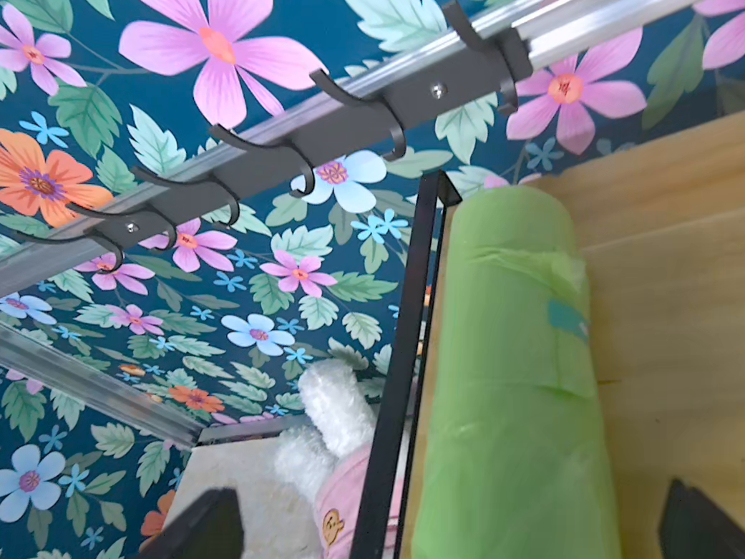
**Seen from the camera, does reaching the green roll located at (510, 416) from its right put the hand between the hook rail located at (288, 145) and the green roll located at (510, 416)?
A: no B: yes**
A: no

**If this photo were printed on thin paper and viewed through the back against a light, would the green roll located at (510, 416) appear to the right or left of the hook rail located at (288, 145)?
A: left B: right**
A: left

**In pixel coordinates with the origin at the top-left and y increasing downward, which has the smaller y value: the green roll located at (510, 416) or the hook rail located at (288, 145)?
A: the hook rail B: the green roll**
A: the hook rail

